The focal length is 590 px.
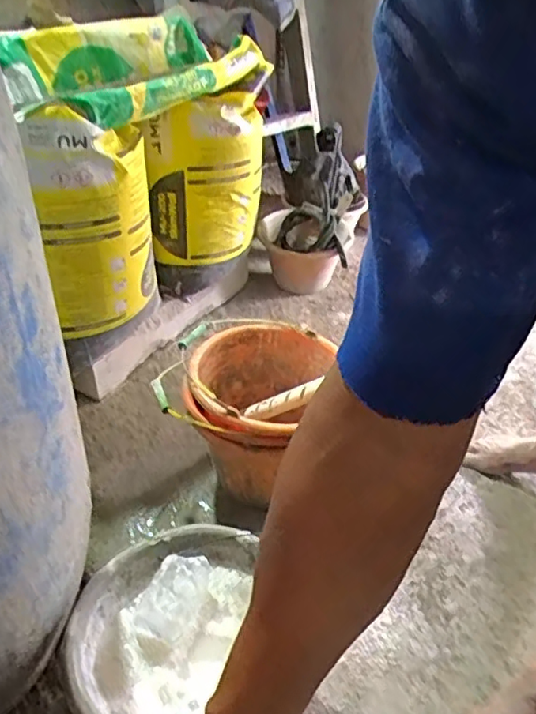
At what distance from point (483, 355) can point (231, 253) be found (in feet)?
3.887

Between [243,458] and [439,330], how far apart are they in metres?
0.718

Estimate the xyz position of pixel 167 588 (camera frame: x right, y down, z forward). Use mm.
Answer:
(-125, 286, 726)

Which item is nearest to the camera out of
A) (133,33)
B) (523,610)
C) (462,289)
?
(462,289)

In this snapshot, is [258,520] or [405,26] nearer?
[405,26]

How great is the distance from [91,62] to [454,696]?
4.253 ft

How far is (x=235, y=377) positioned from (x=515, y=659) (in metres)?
0.649

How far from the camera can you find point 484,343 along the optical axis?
273mm

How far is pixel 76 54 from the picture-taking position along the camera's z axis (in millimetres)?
1186

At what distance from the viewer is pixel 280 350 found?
1105 millimetres

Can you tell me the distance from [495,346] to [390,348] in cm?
4.9

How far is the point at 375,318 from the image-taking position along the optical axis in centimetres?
28.0

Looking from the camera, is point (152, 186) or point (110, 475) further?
point (152, 186)

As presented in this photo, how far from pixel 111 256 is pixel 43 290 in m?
0.583

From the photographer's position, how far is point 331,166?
1.721 metres

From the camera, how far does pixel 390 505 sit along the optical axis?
1.033ft

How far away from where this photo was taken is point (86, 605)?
0.713m

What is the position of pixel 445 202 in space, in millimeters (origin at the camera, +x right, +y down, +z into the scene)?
(74, -65, 245)

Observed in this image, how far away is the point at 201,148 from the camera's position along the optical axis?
1.257 meters

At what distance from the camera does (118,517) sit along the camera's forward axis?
1.025 m

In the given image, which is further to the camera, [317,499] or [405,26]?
[317,499]

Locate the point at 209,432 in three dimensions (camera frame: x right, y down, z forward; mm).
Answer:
(-93, 119, 927)

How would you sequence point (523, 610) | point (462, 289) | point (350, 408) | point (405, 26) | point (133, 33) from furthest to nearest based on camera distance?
1. point (133, 33)
2. point (523, 610)
3. point (350, 408)
4. point (462, 289)
5. point (405, 26)
